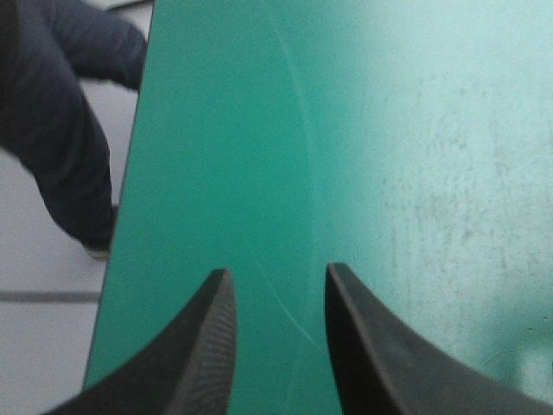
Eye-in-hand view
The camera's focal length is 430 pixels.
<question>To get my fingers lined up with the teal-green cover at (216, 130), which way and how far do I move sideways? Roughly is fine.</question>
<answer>0.06 meters left, more or less.</answer>
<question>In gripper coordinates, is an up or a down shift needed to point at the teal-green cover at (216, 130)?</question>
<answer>Shift down.</answer>
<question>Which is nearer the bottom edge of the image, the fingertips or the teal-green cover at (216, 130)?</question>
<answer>The fingertips are closer to the bottom edge than the teal-green cover at (216, 130).</answer>
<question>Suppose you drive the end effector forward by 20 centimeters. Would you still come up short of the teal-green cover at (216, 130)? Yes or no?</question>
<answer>yes</answer>
